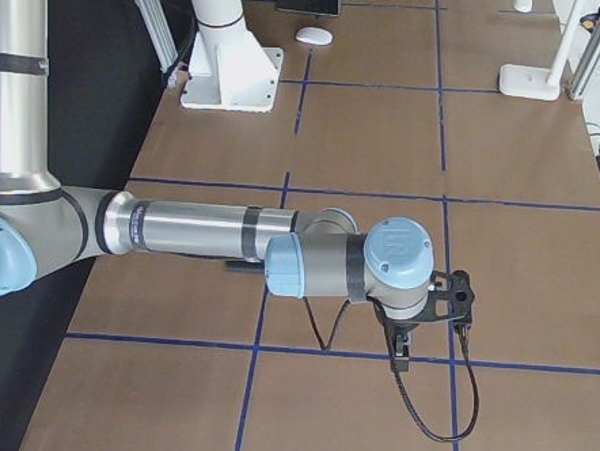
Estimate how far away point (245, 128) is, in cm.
137.6
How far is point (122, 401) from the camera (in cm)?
96.5
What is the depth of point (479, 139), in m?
1.357
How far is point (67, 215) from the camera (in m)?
0.661
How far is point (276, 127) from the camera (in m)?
1.379
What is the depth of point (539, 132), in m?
1.371
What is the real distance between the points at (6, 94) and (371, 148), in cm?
88.9
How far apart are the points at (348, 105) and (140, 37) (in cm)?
60.2
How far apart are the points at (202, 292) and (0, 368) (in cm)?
40.7
